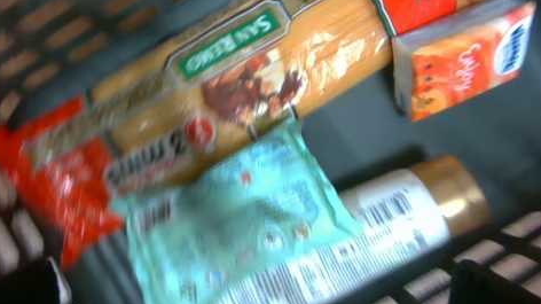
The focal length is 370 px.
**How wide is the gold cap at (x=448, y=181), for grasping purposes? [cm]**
2.6 cm, roughly.

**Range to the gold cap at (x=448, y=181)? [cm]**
The depth is 21.6 cm.

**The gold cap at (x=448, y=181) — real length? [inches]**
1.8 in or so.

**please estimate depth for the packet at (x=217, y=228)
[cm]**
20.8 cm or so.

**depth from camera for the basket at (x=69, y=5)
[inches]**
The basket at (x=69, y=5) sits about 7.2 in away.

